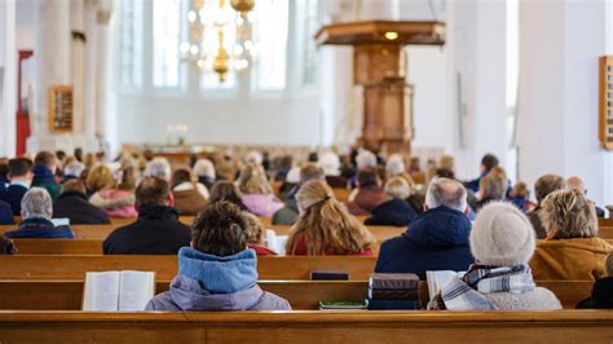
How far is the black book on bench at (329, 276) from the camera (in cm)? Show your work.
Opposite edges: (309, 275), (349, 275)
Physical size ≈ 19.4 cm
Size in pixels = 349 − 309 = 40 px
Focal length ≈ 1050 px
Depth = focal length × physical size ÷ size in pixels = 1050 × 19.4 ÷ 40 = 509.2 cm
